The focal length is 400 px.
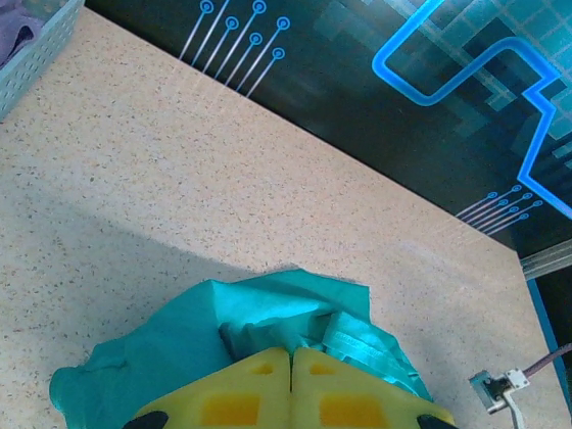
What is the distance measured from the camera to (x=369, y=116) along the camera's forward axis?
0.637 meters

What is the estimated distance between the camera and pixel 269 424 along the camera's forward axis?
6.1cm

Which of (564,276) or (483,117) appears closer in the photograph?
(483,117)

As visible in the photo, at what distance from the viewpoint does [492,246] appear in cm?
86.1

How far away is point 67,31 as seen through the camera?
0.427 meters

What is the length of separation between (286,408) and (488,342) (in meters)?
0.726

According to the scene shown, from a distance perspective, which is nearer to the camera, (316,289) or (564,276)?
(316,289)

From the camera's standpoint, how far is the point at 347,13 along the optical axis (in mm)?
511

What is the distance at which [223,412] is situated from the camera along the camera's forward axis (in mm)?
71

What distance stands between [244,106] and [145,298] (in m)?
0.334

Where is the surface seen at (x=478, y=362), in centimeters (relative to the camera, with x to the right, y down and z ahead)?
(31.0, 23.8, 63.0)

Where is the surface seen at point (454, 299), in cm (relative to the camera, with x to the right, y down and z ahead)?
(28.8, 14.6, 67.4)

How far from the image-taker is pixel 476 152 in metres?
0.686

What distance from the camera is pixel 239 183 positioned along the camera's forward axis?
1.686 ft

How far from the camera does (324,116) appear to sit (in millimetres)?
640

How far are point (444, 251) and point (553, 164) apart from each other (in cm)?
24.0

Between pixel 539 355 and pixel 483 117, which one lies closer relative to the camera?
pixel 483 117

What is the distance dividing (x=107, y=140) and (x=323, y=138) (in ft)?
1.170

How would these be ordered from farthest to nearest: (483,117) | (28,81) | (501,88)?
(483,117)
(501,88)
(28,81)

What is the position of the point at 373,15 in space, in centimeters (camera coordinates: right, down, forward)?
(11.2, -25.4, 51.2)

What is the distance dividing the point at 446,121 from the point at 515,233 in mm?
382

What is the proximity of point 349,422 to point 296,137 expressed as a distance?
1.927 feet

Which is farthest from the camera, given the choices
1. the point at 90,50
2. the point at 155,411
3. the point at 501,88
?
the point at 501,88
